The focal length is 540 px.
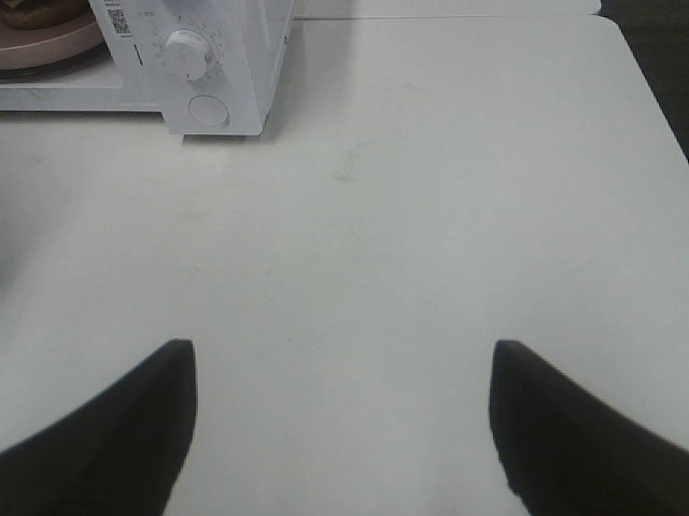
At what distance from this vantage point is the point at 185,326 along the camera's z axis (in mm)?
410

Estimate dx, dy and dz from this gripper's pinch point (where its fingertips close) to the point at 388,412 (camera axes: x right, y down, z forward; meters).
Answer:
(0.029, 0.085, 0.239)

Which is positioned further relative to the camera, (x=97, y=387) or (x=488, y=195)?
(x=488, y=195)

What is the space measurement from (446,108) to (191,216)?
0.283 m

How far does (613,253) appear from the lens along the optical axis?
0.435 metres

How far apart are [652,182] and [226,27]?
1.285 feet

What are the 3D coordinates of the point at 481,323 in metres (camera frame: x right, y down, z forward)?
(0.102, 0.063, 0.398)

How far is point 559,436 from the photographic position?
9.0 centimetres

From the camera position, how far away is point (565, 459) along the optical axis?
0.088m

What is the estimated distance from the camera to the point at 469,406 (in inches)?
14.12

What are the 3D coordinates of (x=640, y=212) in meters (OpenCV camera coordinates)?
(0.252, -0.022, 0.462)

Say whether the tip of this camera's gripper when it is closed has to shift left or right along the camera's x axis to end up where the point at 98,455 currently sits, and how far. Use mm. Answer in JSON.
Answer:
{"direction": "left", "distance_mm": 33}

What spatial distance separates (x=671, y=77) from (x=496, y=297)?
1554mm

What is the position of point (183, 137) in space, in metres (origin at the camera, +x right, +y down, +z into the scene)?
(-0.164, -0.103, 0.552)

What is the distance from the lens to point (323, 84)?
599 mm

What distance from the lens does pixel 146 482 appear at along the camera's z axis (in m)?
0.092

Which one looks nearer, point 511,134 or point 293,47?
point 511,134

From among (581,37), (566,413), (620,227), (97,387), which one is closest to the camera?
(566,413)

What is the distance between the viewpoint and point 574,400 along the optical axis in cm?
9.2

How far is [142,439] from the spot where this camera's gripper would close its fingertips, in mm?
46

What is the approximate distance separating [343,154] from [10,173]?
32.4 centimetres

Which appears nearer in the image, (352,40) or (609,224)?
(609,224)

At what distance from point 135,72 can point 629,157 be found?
1.493 feet

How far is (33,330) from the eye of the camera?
0.414 metres

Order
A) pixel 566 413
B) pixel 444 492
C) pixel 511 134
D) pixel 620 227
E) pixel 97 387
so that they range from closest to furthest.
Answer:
pixel 566 413, pixel 444 492, pixel 97 387, pixel 620 227, pixel 511 134

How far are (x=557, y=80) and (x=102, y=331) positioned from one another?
0.511m

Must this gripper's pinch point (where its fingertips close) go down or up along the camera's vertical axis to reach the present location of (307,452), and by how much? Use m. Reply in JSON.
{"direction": "down", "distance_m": 0.106}
